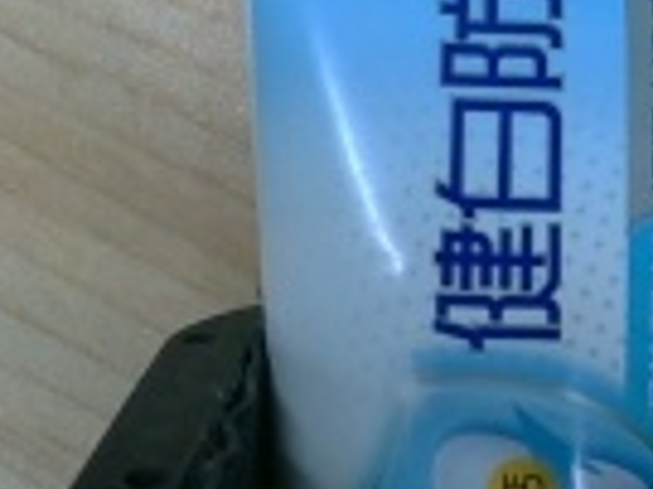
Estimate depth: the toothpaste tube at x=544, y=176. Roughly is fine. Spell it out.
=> Eight centimetres
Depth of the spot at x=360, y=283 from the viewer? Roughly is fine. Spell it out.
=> Eight centimetres
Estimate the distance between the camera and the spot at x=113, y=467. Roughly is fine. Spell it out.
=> Seven centimetres
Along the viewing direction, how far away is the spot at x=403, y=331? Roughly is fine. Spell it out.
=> Seven centimetres
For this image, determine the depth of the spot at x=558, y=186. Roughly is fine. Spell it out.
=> Eight centimetres
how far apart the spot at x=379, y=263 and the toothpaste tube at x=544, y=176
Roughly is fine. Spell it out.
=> Two centimetres
